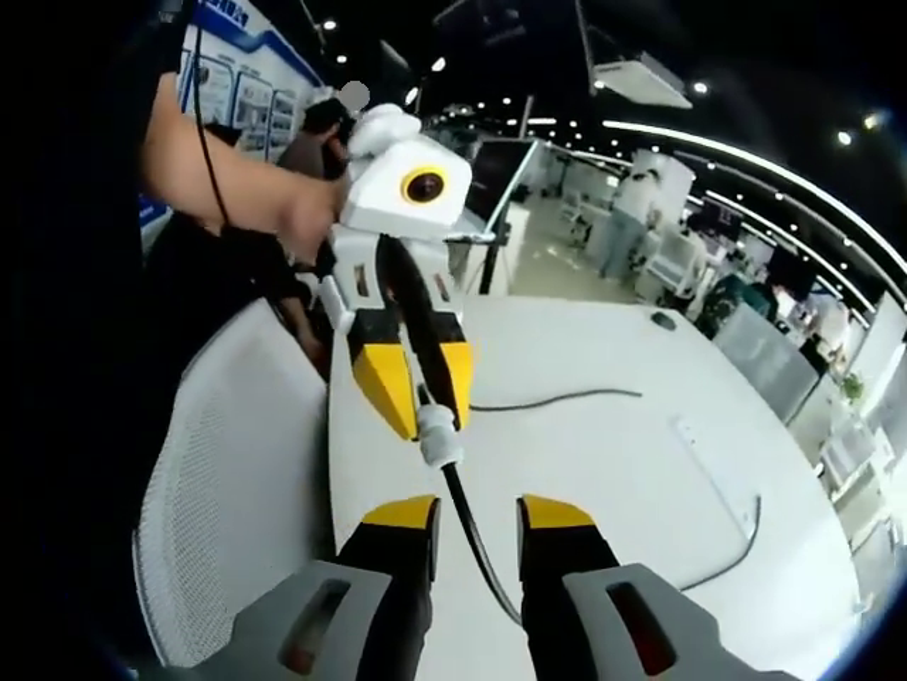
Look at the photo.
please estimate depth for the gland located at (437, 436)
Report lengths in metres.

~0.122 metres.

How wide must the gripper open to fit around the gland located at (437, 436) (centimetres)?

~1.6 centimetres.

